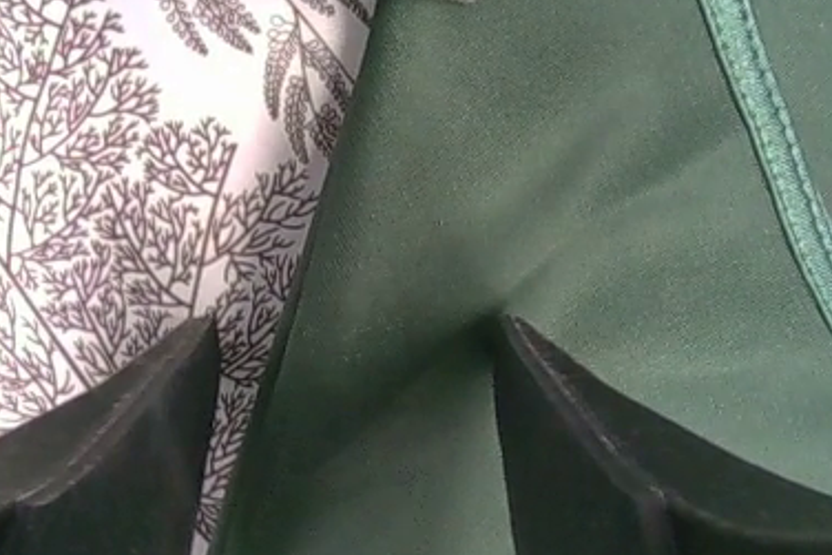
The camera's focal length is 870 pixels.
- Give the along-axis distance from the fingertip plane to the cloth at (771,7).
- 2.1 inches in the pointing direction.
- The cloth at (771,7), relative to the gripper: left side or right side?
- That's right.
